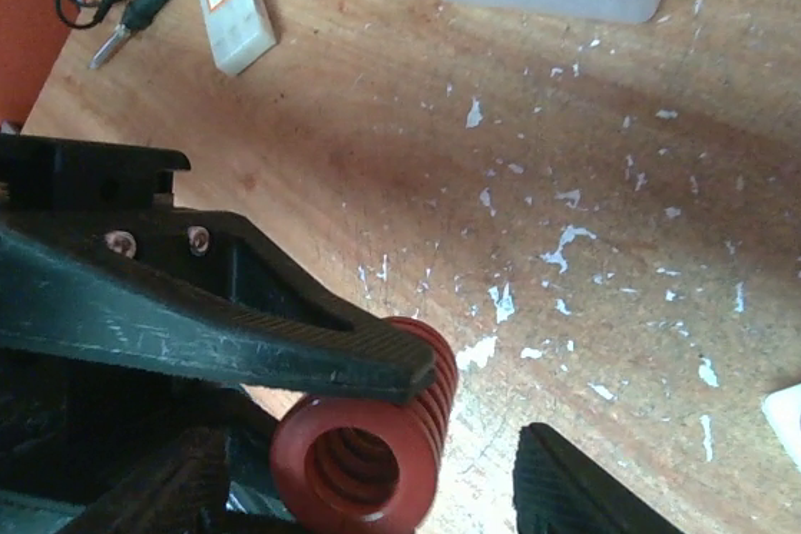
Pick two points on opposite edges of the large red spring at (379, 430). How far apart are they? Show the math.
Actual size ≈ 2.7 cm
Opposite edges: (290, 412), (443, 444)
Apparent size = sqrt((443 - 290)^2 + (444 - 412)^2) = 156 px
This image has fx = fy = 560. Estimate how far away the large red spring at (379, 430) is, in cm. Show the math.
Depth = focal length * actual size / apparent size = 560 * 2.7 / 156 = 9.7 cm
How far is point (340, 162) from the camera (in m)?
0.37
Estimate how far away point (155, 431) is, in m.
0.13
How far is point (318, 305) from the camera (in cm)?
11.5
